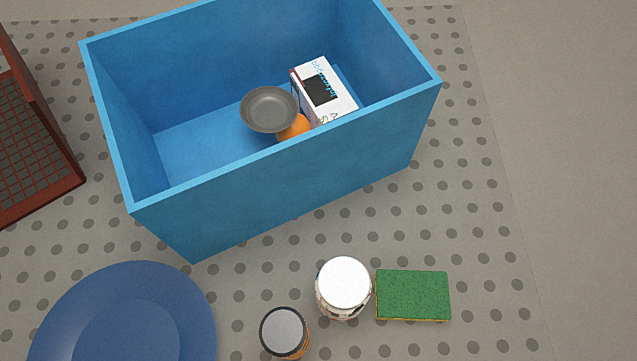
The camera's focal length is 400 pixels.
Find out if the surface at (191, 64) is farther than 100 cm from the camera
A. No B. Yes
A.

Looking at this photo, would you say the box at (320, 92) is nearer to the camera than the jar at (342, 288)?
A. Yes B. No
B.

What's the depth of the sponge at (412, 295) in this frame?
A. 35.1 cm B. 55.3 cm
B.

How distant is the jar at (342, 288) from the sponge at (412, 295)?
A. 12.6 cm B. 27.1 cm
A.

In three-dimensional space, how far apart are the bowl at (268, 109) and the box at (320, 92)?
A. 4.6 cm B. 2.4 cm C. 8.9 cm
C.

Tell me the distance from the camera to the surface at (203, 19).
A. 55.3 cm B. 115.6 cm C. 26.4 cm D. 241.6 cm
A.

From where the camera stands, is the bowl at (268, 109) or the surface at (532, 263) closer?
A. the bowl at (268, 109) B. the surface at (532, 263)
A.

